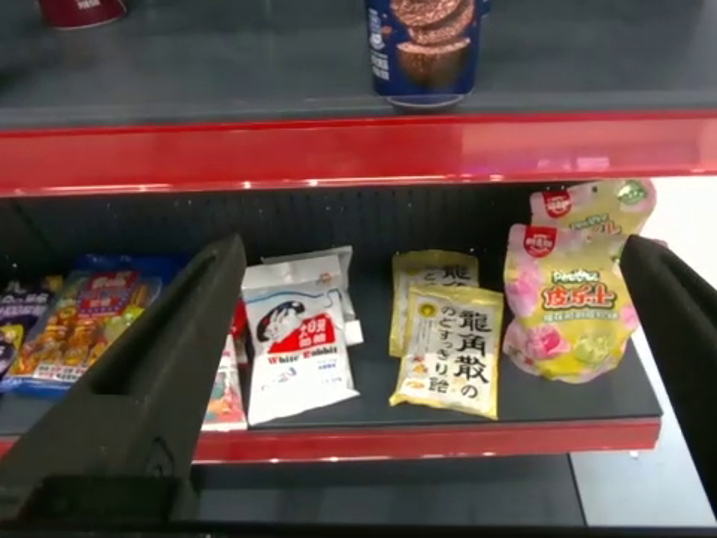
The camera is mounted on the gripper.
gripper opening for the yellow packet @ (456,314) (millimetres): 118
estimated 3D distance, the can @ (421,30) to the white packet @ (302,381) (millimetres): 457
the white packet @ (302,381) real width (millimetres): 115
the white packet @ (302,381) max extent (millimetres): 203
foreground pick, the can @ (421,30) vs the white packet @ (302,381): can
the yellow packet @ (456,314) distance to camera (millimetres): 669
